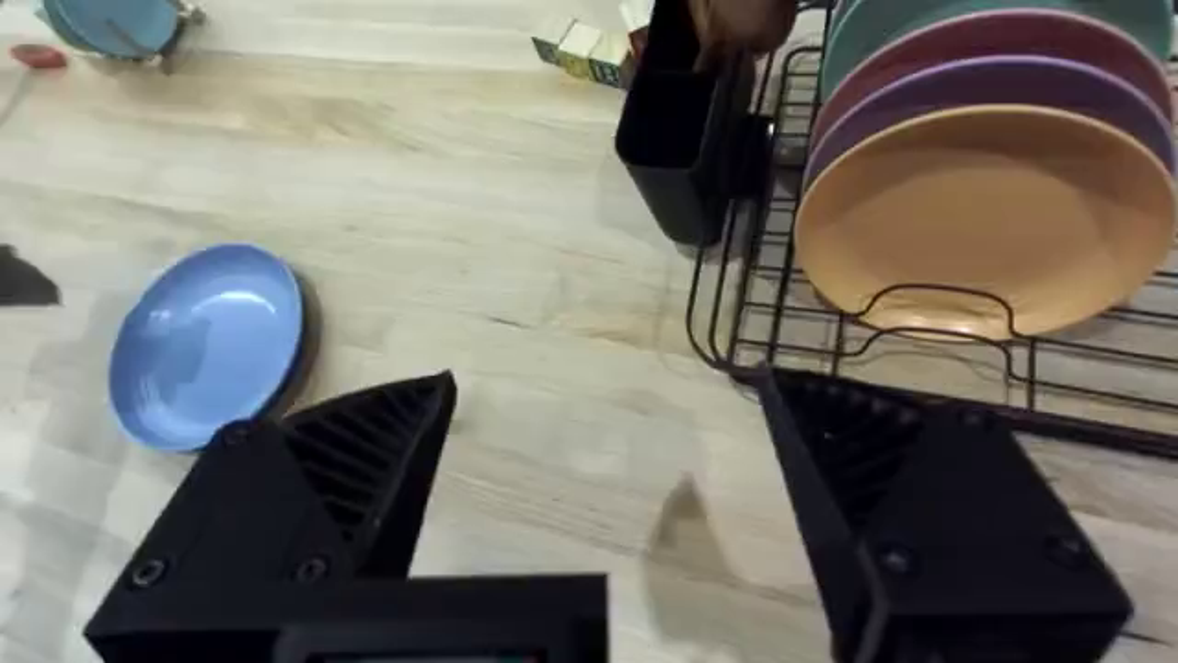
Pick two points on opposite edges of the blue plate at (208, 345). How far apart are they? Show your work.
Physical size ≈ 18.2 cm
Edges: (109, 396), (303, 294)
Size in the image = sqrt((303 - 109)^2 + (396 - 294)^2) = 219 px
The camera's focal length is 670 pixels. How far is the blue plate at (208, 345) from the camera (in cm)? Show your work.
Depth = focal length * physical size / size in the image = 670 * 18.2 / 219 = 55.7 cm
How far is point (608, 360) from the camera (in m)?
0.481
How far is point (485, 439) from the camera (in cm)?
48.2
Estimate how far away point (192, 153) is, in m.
0.661
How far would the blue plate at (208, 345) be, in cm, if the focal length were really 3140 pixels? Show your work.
Depth = focal length * physical size / size in the image = 3140 * 18.2 / 219 = 260.9 cm
